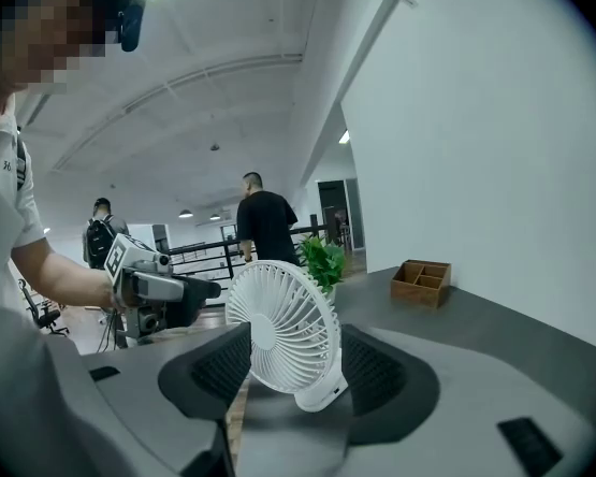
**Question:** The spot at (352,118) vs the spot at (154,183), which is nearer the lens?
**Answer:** The spot at (352,118)

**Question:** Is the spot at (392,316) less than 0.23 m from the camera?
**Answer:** No

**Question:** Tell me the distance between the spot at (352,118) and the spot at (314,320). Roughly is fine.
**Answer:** 1.5 m

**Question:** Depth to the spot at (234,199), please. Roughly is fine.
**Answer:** 5.1 m

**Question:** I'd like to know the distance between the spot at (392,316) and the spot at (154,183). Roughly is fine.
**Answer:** 6.1 m

